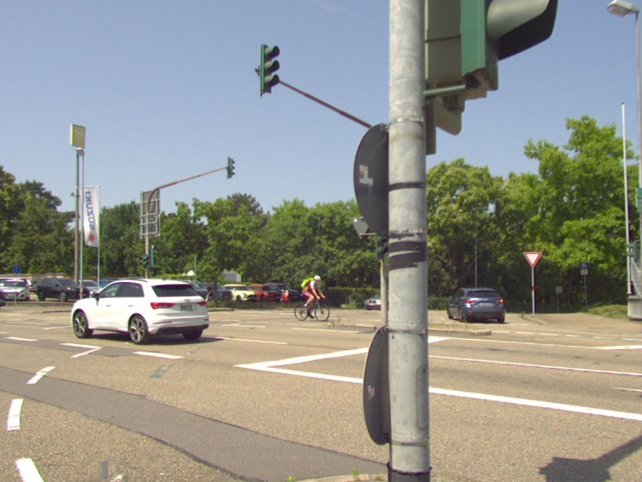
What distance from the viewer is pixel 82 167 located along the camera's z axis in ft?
124

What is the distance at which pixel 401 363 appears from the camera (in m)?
10.6

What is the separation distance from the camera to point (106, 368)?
32.9ft

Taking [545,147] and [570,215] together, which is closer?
[570,215]

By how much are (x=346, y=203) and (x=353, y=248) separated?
4.08m

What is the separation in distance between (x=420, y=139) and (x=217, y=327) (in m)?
11.6

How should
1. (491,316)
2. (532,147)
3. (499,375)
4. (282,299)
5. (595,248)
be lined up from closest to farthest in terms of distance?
(499,375) < (491,316) < (595,248) < (532,147) < (282,299)

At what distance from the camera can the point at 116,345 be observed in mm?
13906

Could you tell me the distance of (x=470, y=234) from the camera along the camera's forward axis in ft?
236

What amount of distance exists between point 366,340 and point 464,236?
171ft

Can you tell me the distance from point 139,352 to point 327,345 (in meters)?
4.32

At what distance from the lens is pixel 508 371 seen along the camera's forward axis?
947cm

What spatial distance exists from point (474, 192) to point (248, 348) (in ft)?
167

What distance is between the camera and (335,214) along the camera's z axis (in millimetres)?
49059

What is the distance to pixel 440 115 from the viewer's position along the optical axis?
119 inches

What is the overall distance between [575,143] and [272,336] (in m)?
28.1

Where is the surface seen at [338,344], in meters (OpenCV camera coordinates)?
(0.43, 2.44, 14.20)

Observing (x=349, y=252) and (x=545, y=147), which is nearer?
(x=545, y=147)

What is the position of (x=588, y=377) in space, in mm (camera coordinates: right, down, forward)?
(4095, 2042, 8993)

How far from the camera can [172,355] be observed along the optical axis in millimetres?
12003

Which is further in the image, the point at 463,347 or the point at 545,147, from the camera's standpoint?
the point at 545,147

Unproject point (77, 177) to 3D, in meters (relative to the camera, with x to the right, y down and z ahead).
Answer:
(-19.59, -4.96, 47.03)

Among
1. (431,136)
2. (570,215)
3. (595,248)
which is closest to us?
(431,136)
